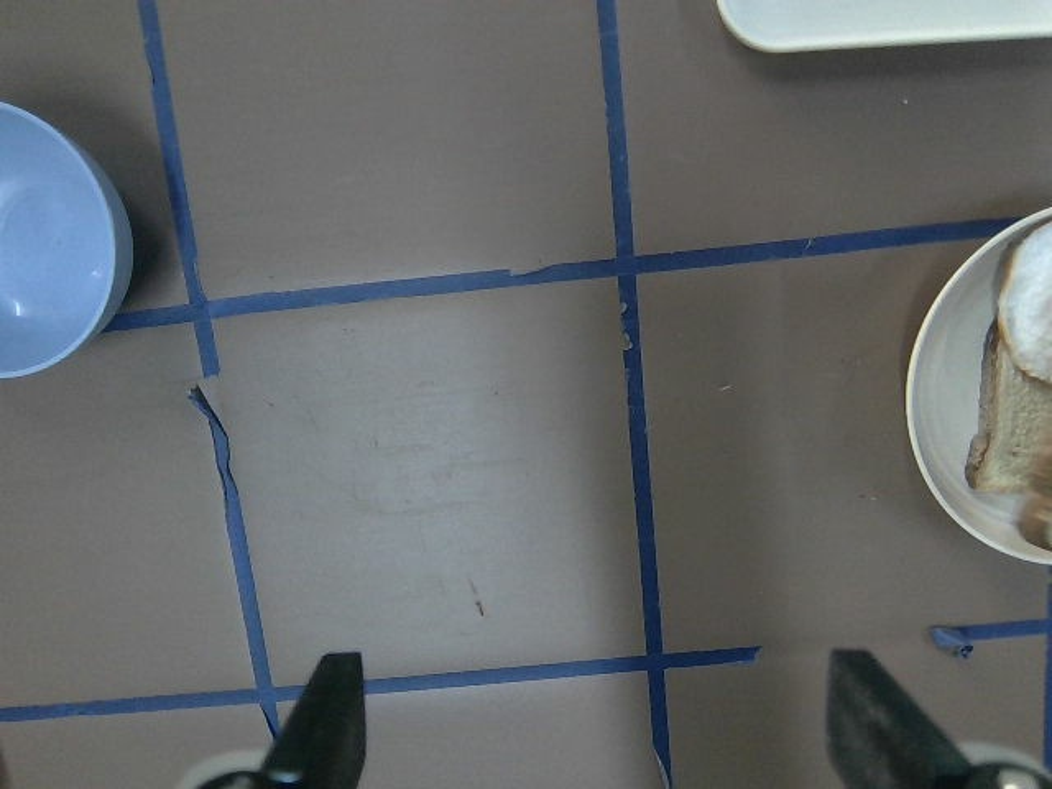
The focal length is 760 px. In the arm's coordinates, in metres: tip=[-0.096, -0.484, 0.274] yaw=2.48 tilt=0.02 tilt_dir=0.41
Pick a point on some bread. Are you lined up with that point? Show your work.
Bread: at (1010, 439)
Where the gripper would land: (560, 432)
Offset right in the picture: about 0.247 m
Offset up in the picture: about -0.005 m
Picture right, in the arm's axes = (cos(yaw), sin(yaw)) = (cos(2.48), sin(2.48)) = (-0.789, 0.614)
Picture up, in the arm's axes = (-sin(yaw), cos(yaw)) = (-0.614, -0.789)
Move = offset right * picture right + offset up * picture up = 0.247 * (-0.789, 0.614) + (-0.005) * (-0.614, -0.789) = (-0.192, 0.156) m
Target = tip + move = (-0.096, -0.484) + (-0.192, 0.156) = (-0.288, -0.328) m
Length of the move = sqrt((-0.192)^2 + 0.156^2) = 0.247 m
Lined up (within 0.02 m)? 0.247 >= 0.02, so no
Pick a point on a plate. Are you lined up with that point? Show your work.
Plate: at (944, 377)
Where the gripper would land: (560, 432)
Offset right in the picture: about 0.215 m
Offset up in the picture: about 0.028 m
Picture right, in the arm's axes = (cos(yaw), sin(yaw)) = (cos(2.48), sin(2.48)) = (-0.789, 0.614)
Picture up, in the arm's axes = (-sin(yaw), cos(yaw)) = (-0.614, -0.789)
Move = offset right * picture right + offset up * picture up = 0.215 * (-0.789, 0.614) + 0.028 * (-0.614, -0.789) = (-0.187, 0.110) m
Target = tip + move = (-0.096, -0.484) + (-0.187, 0.110) = (-0.283, -0.374) m
Length of the move = sqrt((-0.187)^2 + 0.110^2) = 0.217 m
Lined up (within 0.02 m)? 0.217 >= 0.02, so no
